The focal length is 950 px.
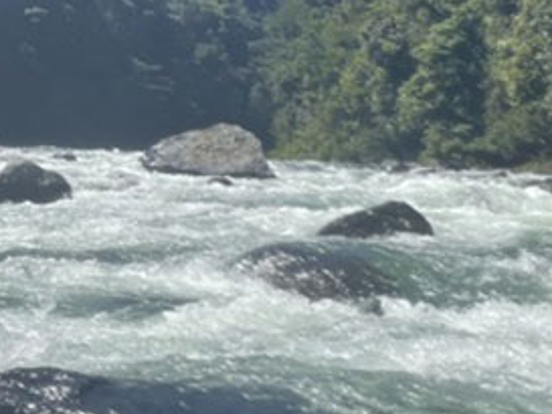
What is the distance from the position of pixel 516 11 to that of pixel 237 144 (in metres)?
10.2

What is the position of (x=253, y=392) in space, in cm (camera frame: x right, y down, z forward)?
(-8, 69, 359)

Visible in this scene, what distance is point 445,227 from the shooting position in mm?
9528

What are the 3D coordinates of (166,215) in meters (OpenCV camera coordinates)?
(-1.16, 0.08, 10.10)

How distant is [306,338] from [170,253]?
276 cm

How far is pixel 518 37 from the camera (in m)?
21.4

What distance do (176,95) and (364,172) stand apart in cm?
3001

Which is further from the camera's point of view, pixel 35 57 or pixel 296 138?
pixel 35 57

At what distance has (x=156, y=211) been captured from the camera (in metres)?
10.5

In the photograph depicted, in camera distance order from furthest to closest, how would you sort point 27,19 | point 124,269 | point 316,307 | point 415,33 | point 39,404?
point 27,19 > point 415,33 > point 124,269 > point 316,307 > point 39,404

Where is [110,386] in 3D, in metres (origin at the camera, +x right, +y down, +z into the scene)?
(-0.56, 0.60, 3.22)

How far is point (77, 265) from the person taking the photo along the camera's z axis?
22.6 ft

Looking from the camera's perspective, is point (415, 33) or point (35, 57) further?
point (35, 57)

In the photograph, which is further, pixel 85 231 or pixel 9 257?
pixel 85 231

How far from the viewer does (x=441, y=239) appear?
8.41 m

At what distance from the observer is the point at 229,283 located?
616 cm

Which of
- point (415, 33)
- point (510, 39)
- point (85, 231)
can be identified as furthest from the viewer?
point (415, 33)

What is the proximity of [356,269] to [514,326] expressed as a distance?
3.75ft

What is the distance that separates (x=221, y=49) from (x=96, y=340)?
48.7 meters

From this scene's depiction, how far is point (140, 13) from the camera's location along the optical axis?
50601mm

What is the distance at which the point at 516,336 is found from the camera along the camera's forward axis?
201 inches

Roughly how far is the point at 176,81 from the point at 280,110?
1189 cm

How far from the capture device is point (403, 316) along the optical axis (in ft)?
17.8
